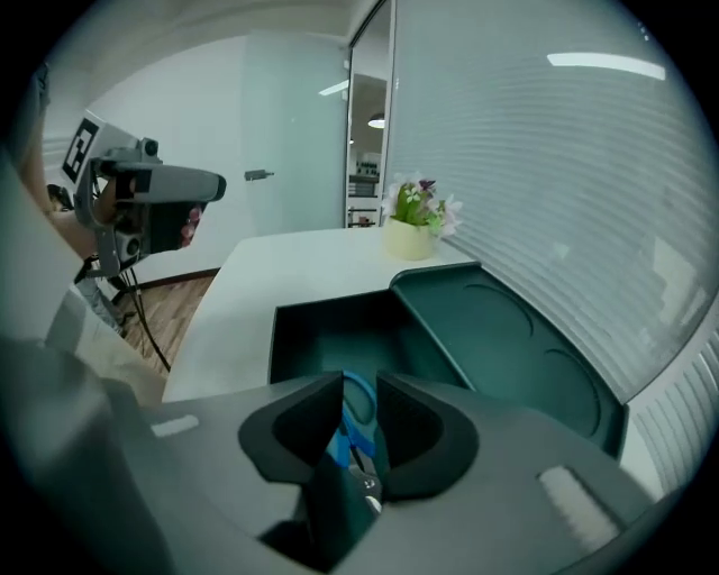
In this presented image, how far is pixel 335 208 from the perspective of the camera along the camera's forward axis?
171.4 centimetres

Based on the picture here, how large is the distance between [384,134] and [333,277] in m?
0.868

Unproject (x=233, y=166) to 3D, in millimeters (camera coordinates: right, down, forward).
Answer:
(-1077, -1011, 1058)

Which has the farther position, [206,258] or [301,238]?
[206,258]

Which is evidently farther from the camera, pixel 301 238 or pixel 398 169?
pixel 398 169

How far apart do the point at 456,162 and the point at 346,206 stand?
1496 millimetres

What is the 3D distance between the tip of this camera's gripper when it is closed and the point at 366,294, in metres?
0.081

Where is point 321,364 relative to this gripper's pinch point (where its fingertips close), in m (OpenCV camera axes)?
(-0.035, 0.033, 0.068)

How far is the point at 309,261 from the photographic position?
1.178 feet

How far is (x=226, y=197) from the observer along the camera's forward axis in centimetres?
116.4

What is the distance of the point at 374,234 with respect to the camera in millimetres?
520

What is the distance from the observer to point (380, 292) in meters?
0.176

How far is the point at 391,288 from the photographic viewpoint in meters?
0.175

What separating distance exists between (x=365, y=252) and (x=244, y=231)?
1.554 m

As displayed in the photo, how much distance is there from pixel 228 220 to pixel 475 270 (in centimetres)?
184.3

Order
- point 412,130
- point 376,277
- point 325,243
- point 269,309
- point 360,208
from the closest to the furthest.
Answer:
point 269,309 < point 376,277 < point 325,243 < point 412,130 < point 360,208

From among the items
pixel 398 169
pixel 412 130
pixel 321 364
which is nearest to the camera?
pixel 321 364

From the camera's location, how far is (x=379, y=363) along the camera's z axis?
17.7 cm

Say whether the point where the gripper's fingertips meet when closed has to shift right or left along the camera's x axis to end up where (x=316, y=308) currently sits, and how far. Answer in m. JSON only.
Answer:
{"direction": "left", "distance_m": 0.038}

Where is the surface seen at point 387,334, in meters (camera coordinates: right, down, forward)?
(0.033, 0.060, 0.205)

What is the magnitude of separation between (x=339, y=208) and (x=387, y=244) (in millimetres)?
1541

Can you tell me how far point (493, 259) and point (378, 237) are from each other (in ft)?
1.079

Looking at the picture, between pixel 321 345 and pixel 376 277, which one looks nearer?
pixel 321 345

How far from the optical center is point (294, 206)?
150.8 centimetres

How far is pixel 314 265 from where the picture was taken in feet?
1.135

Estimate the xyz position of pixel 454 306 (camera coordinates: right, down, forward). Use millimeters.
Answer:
(96, 20, 159)

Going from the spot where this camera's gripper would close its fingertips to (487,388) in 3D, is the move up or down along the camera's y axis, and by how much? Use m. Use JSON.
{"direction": "down", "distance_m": 0.020}
